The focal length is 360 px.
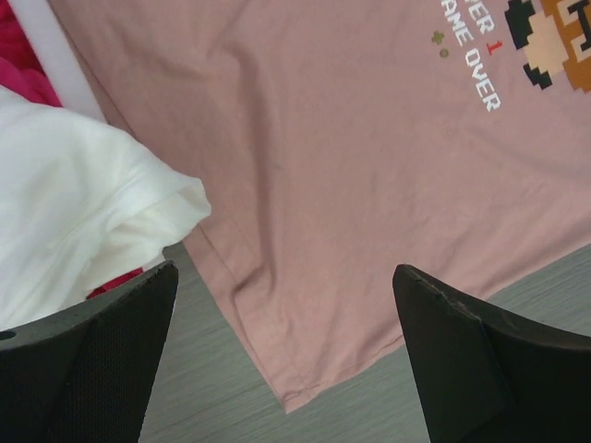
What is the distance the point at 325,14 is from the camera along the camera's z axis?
0.960ft

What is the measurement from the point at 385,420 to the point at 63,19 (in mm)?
443

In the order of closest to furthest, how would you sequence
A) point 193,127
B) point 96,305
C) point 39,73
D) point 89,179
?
point 96,305, point 89,179, point 39,73, point 193,127

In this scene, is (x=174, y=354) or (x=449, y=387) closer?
(x=449, y=387)

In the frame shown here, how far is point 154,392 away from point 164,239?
0.20 meters

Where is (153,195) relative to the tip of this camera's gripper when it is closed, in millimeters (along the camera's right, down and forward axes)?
(-69, -33, 34)

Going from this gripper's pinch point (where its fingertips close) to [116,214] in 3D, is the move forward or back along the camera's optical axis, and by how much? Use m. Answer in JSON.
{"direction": "forward", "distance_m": 0.030}

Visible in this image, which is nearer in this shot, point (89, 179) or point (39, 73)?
point (89, 179)

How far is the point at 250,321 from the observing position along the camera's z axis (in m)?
0.31

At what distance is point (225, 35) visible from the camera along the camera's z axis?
28.7 cm

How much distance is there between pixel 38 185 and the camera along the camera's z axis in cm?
16.7

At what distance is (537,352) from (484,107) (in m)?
0.31

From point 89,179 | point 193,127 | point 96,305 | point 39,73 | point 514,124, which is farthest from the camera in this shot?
point 514,124

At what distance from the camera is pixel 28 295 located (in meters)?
0.17

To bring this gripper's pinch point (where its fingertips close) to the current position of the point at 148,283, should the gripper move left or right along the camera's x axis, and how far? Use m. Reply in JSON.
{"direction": "left", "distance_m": 0.045}

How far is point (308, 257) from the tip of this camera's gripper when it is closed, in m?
0.17

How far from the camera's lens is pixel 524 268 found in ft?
1.11

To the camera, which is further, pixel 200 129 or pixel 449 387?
pixel 200 129

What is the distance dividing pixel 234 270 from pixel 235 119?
12.7 cm

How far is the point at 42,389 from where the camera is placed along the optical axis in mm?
68

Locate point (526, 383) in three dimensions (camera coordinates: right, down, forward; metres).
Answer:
(0.043, 0.030, 0.067)

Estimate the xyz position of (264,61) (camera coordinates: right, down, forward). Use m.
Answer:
(-0.026, -0.131, 0.293)

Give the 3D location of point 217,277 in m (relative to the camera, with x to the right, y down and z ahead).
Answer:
(-0.068, 0.047, 0.314)

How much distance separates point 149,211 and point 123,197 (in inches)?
0.55

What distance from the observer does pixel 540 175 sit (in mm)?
328

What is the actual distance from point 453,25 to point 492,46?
39 millimetres

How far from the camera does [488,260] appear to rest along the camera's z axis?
333 millimetres
